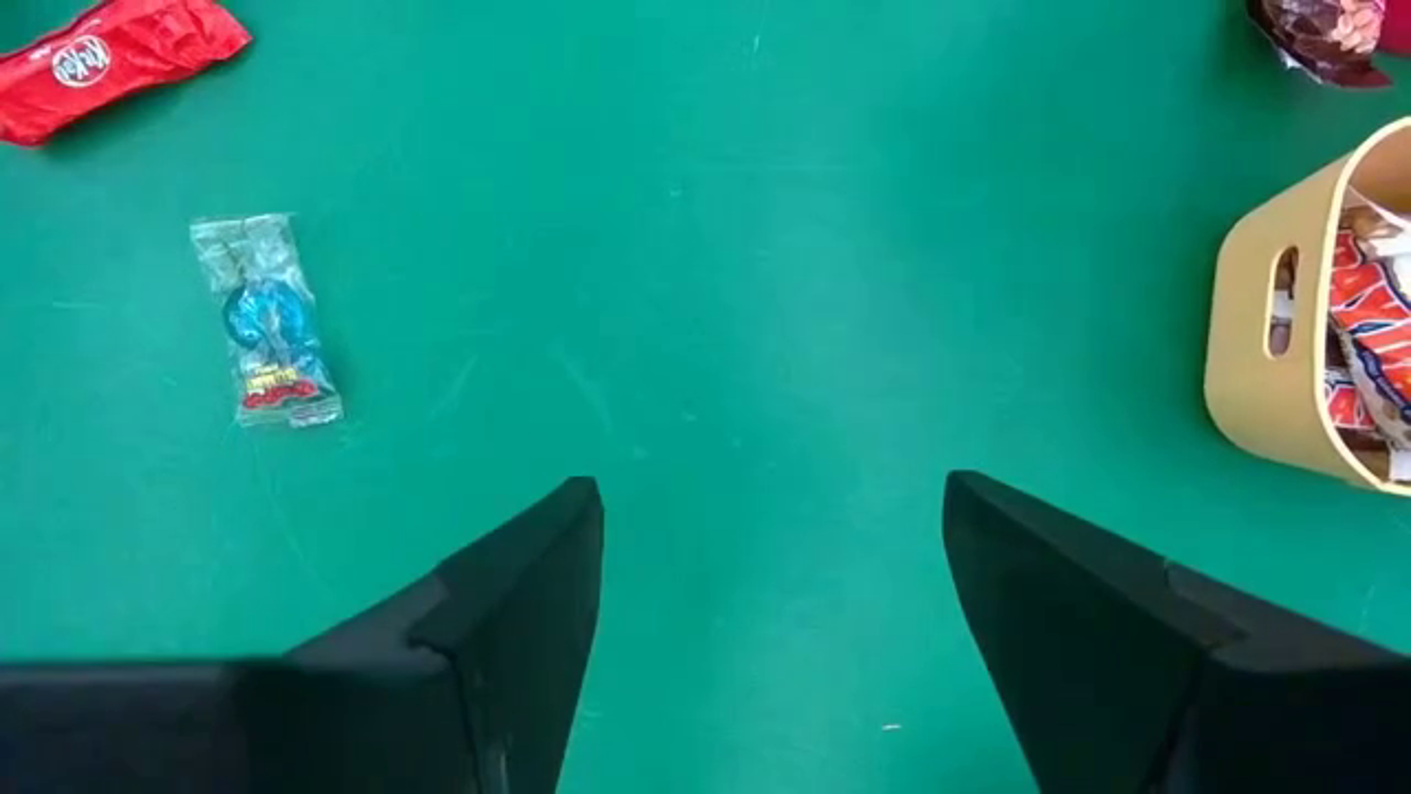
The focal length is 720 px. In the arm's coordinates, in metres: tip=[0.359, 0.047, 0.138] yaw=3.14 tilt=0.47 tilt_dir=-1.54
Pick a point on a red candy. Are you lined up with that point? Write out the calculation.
Red candy: pixel (139, 43)
Where the gripper would land: (740, 493)
Gap right in the image ≈ -0.201 m
Gap up in the image ≈ 0.150 m
Image right, in the arm's axes = (cos(yaw), sin(yaw)) = (cos(3.14), sin(3.14)) = (-1.000, 0.002)
Image up, in the arm's axes = (-sin(yaw), cos(yaw)) = (-0.002, -1.000)
Move = gap right × image right + gap up × image up = -0.201 × (-1.000, 0.002) + 0.150 × (-0.002, -1.000) = (0.201, -0.150) m
Target = tip + move = (0.359, 0.047) + (0.201, -0.150) = (0.560, -0.103) m
Length of the move = √(0.201² + (-0.150)²) = 0.251 m
Lined up (within 0.02 m)? 0.251 ≥ 0.02, so no
